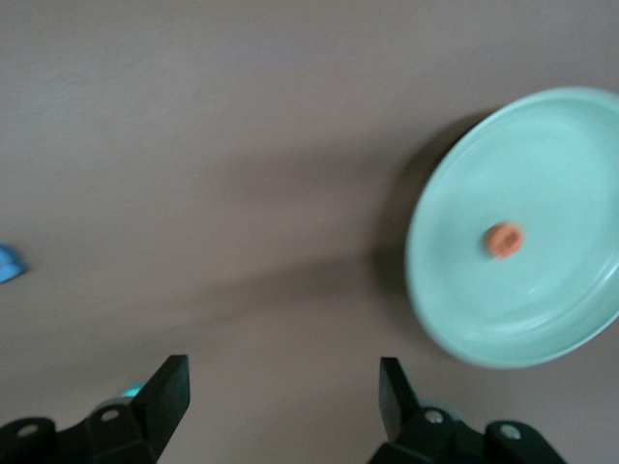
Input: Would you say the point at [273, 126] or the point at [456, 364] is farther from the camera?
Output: the point at [456, 364]
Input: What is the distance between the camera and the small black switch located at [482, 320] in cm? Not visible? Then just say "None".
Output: None
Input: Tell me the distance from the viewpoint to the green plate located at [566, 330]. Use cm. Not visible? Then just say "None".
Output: approx. 29.5 cm
